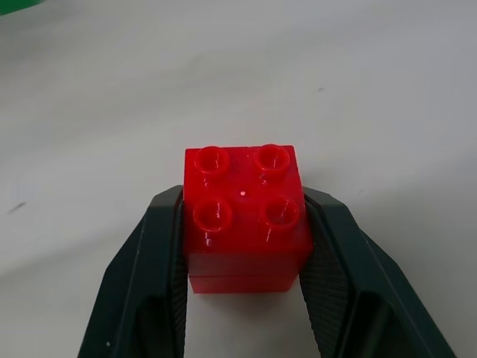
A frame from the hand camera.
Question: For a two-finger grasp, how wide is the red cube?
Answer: 2.9 cm

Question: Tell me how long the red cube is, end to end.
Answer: 4.1 cm

